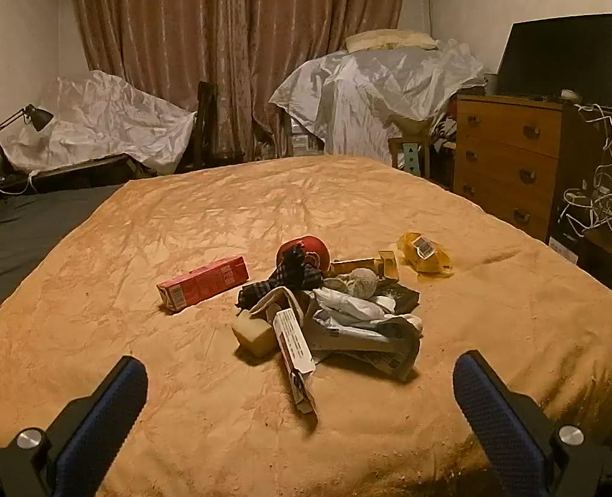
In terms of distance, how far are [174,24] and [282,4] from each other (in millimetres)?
807

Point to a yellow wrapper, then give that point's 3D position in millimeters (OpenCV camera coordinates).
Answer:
(426, 254), at (185, 9, 550)

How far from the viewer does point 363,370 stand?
0.379 meters

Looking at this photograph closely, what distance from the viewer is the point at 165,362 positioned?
397 millimetres

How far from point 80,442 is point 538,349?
1.454 feet

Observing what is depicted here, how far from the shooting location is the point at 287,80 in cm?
238.5

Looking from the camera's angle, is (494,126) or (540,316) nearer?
(540,316)

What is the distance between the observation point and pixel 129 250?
744 millimetres

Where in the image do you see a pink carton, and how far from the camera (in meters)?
(203, 281), 0.521 meters

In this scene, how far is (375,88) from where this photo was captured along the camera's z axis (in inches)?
78.71

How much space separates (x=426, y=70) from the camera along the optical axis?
6.646 ft

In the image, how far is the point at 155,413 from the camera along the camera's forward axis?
32.1cm

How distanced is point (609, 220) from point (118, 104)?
264.6 centimetres

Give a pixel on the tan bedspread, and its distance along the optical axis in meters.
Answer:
(239, 438), 0.300 meters

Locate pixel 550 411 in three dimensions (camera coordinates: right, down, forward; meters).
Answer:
(0.254, 0.167, 0.292)

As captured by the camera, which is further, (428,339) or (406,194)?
(406,194)

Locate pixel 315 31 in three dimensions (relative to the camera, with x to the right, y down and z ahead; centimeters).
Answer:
(7.6, -163.1, 243.2)

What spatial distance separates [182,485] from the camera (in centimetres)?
25.3

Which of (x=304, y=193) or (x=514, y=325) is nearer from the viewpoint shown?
(x=514, y=325)

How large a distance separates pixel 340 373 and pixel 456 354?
0.442 ft
